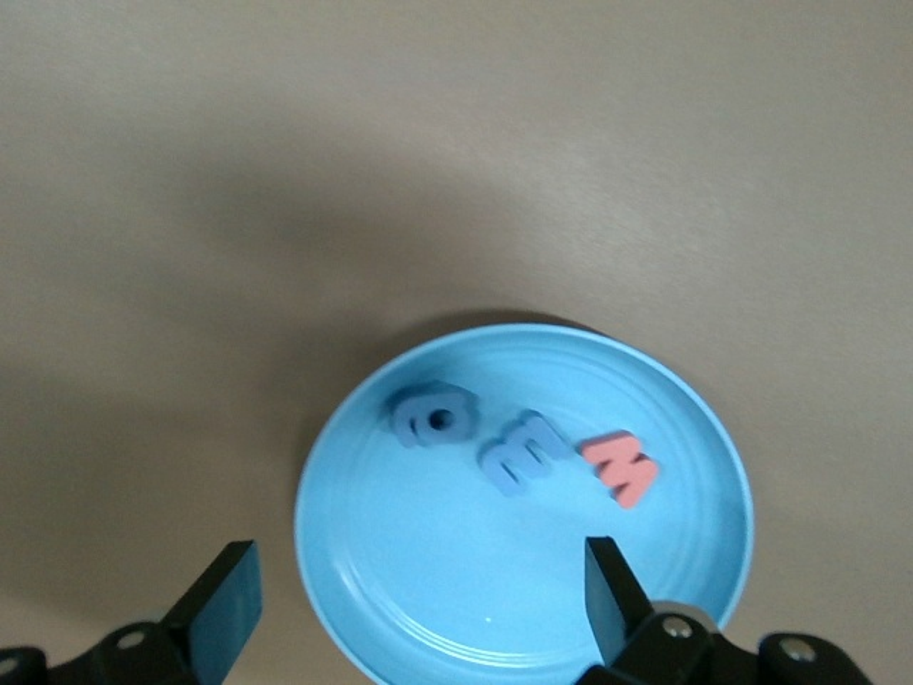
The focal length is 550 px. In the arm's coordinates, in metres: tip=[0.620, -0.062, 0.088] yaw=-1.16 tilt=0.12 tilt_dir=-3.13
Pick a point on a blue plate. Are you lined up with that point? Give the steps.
Blue plate: at (430, 598)
Spot straight below the gripper: (441, 439)
Gap right in the picture ≈ -0.008 m
Gap up in the picture ≈ -0.085 m
Picture right, in the arm's axes = (cos(yaw), sin(yaw)) = (cos(-1.16), sin(-1.16)) = (0.399, -0.917)
Picture up, in the arm's axes = (-sin(yaw), cos(yaw)) = (0.917, 0.399)
Move = gap right * picture right + gap up * picture up = -0.008 * (0.399, -0.917) + (-0.085) * (0.917, 0.399) = (-0.081, -0.027) m
Goal = tip + move = (0.620, -0.062) + (-0.081, -0.027) = (0.539, -0.089) m
Distance to move = sqrt((-0.081)^2 + (-0.027)^2) = 0.085 m
Lined up (within 0.02 m)? 0.085 >= 0.02, so no
